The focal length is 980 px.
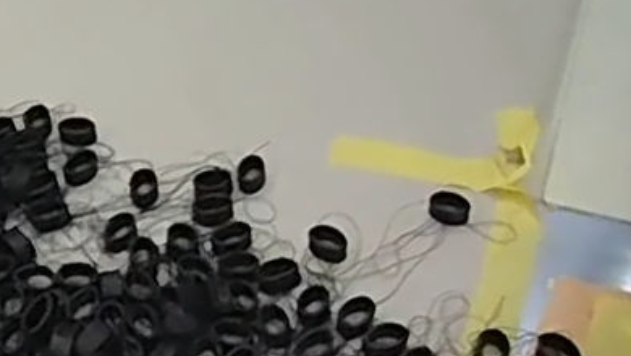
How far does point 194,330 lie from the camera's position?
1.443 feet

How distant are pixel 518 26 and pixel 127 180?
0.26 m

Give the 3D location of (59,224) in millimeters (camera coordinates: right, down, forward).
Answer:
(-129, 23, 495)

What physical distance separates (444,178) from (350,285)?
0.10 meters

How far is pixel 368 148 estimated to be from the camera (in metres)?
0.55

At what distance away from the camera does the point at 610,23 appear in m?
0.59

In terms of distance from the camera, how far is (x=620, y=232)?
0.48 metres

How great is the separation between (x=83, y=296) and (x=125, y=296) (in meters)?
0.02

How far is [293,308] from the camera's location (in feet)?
1.49

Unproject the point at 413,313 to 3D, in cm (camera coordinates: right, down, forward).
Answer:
(4.6, 6.4, 46.1)

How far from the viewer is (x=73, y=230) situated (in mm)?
492

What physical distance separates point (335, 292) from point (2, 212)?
0.17 metres

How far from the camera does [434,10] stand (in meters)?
0.65

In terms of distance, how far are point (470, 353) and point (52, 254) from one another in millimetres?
207

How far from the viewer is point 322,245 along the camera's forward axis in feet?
1.59

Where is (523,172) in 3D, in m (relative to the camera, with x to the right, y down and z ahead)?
(0.108, -0.003, 0.513)

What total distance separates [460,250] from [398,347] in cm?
7.5

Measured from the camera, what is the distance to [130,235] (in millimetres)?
488
